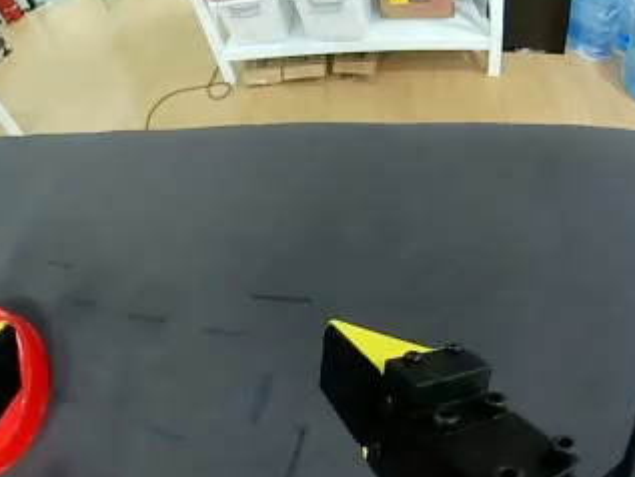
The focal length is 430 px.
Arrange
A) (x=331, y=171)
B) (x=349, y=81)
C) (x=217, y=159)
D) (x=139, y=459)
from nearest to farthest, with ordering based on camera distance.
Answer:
(x=139, y=459) → (x=331, y=171) → (x=217, y=159) → (x=349, y=81)

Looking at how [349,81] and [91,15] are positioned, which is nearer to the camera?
[349,81]

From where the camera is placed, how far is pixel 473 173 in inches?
13.66

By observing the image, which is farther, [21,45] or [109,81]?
[21,45]

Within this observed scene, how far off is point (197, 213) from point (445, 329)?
0.232 metres

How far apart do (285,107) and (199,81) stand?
0.490 metres

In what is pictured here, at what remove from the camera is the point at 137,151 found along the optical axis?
0.428 m

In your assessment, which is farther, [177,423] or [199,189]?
[199,189]

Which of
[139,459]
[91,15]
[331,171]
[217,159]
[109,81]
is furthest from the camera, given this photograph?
[91,15]

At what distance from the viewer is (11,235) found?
384 mm

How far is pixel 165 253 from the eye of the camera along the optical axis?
1.135 feet

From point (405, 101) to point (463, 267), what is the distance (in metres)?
1.251

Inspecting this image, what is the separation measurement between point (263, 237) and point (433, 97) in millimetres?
1277

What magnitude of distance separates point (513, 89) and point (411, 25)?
45.1cm

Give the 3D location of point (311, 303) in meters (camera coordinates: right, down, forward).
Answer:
(-0.003, 0.046, 0.304)

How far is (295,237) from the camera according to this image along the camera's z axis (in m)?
0.338

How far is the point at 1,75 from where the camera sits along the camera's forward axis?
2.350 metres

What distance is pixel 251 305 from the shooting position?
0.310m

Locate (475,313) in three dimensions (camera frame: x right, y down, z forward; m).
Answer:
(0.114, 0.054, 0.281)

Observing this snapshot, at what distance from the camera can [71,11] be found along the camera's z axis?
2778mm

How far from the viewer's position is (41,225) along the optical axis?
38.7 cm

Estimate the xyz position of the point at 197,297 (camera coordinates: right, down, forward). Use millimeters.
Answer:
(-91, 47, 318)

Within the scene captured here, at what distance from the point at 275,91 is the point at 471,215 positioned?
4.603 ft
